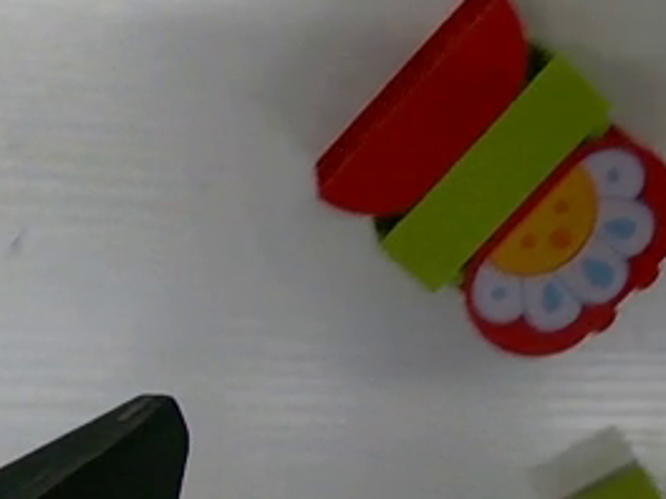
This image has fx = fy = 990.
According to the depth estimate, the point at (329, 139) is 263 mm from the camera.
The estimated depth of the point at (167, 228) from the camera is 269 mm.
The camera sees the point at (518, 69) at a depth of 228 mm.
